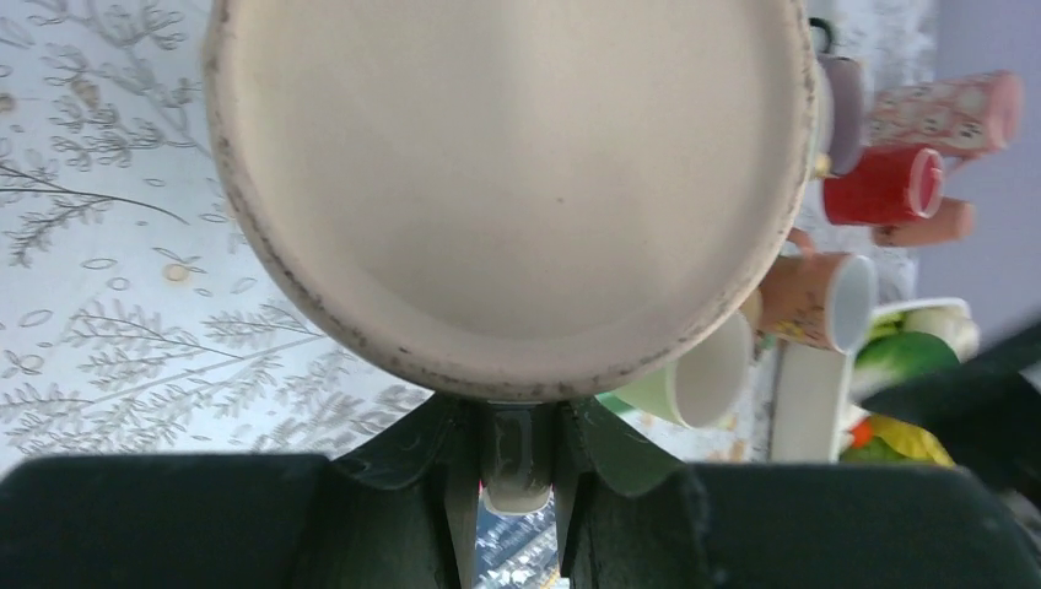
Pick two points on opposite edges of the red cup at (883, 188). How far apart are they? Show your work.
Actual size ~ 8.3 cm
Edges: (883, 146), (883, 225)
Apparent size = 225 - 146 = 79 px
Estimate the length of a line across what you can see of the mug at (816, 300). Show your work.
Actual size ~ 7.5 cm
Edges: (808, 344), (826, 253)
Apparent size = sqrt((826 - 808)**2 + (344 - 253)**2) = 93 px
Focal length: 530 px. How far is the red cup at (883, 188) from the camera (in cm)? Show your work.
Depth = focal length * actual size / apparent size = 530 * 8.3 / 79 = 55.7 cm
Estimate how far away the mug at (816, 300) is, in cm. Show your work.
Depth = focal length * actual size / apparent size = 530 * 7.5 / 93 = 42.7 cm
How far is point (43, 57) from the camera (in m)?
0.21
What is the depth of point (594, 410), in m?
0.10
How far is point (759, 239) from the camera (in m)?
0.10
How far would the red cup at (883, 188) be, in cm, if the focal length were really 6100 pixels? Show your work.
Depth = focal length * actual size / apparent size = 6100 * 8.3 / 79 = 640.9 cm
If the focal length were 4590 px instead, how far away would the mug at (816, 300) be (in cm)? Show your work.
Depth = focal length * actual size / apparent size = 4590 * 7.5 / 93 = 370.2 cm
